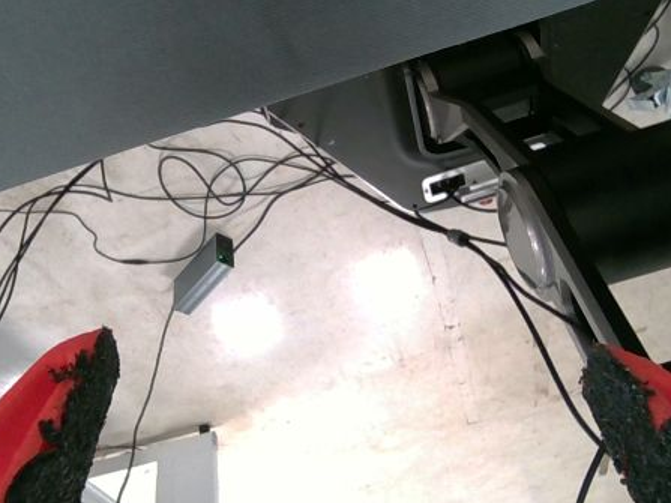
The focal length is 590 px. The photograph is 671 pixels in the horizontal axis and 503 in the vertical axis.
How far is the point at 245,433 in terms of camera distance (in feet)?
7.103

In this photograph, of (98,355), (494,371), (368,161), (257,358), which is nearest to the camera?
(98,355)

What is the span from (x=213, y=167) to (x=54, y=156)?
1129mm

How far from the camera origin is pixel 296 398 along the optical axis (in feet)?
6.717

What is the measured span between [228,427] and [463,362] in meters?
0.863

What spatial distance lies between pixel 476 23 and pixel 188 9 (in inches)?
3.72

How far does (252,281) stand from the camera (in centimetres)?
158.8

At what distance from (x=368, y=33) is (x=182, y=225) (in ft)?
4.178

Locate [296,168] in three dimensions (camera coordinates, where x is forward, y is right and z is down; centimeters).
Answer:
(134.3, -9.1, -19.1)

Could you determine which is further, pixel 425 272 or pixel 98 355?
pixel 425 272

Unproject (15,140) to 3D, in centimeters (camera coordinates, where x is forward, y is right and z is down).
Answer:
(19.1, -10.9, -3.8)

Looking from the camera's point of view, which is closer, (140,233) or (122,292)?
(140,233)

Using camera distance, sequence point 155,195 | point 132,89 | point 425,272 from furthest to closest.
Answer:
1. point 425,272
2. point 155,195
3. point 132,89

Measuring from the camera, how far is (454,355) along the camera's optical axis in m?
2.021

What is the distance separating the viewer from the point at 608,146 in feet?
1.673

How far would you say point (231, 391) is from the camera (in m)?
1.956

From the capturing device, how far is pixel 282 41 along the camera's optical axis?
0.185 metres

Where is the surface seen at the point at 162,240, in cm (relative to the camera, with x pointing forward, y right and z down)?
(142.4, -42.8, -2.6)

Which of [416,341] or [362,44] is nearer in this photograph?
[362,44]

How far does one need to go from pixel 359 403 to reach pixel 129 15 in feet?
6.788

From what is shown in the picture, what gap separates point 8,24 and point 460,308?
5.764 feet

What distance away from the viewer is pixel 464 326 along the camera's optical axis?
1914mm

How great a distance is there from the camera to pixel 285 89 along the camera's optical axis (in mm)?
196
